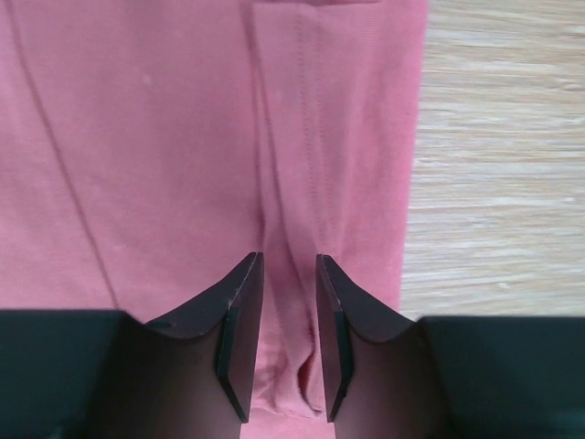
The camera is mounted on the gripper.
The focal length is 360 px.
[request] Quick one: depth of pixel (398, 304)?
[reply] around 7.6 inches
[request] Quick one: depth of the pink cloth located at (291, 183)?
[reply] around 6.4 inches
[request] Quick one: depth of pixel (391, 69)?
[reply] around 6.2 inches
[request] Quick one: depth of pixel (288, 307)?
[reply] around 7.2 inches
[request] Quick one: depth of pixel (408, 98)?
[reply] around 6.4 inches
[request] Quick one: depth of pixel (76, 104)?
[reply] around 5.5 inches
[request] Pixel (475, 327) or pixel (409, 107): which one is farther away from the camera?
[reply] pixel (409, 107)
